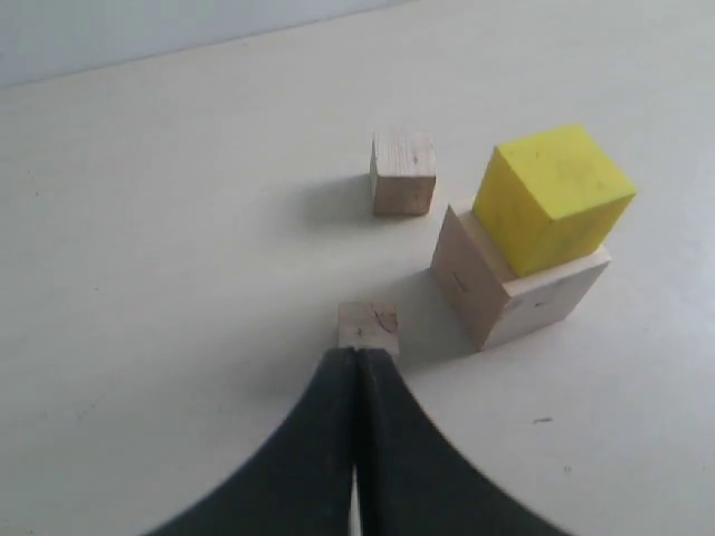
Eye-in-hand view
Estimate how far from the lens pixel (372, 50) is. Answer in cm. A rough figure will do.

about 61 centimeters

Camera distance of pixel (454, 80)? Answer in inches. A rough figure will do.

about 23 inches

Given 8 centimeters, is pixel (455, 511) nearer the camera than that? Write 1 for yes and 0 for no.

1

